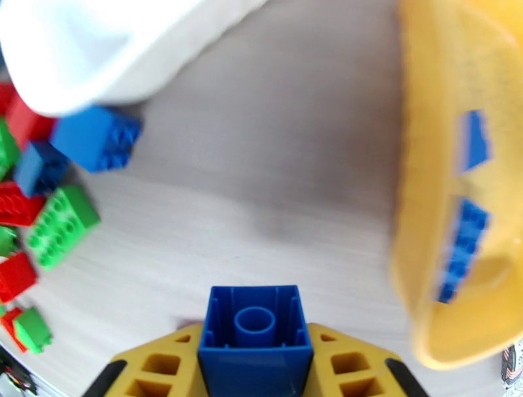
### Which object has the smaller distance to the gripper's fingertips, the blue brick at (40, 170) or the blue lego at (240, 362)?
The blue lego.

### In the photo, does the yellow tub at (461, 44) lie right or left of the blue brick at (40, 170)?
Right.

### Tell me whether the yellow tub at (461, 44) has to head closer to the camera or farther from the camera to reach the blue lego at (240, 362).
Closer.

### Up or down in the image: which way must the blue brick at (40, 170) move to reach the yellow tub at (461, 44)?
Up.

